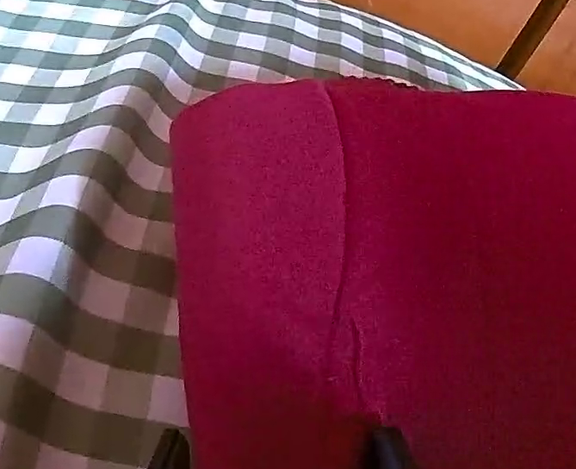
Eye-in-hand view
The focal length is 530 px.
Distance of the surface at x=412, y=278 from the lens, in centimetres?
It's 14.3 centimetres away.
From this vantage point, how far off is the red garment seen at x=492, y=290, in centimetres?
Close to 14.7 centimetres.
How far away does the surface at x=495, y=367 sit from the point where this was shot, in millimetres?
It's about 134 millimetres away.
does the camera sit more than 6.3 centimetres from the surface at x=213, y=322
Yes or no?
yes
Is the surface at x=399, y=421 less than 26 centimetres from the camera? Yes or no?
yes
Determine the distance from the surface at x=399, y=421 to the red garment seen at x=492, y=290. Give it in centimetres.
That's roughly 5.1 centimetres.
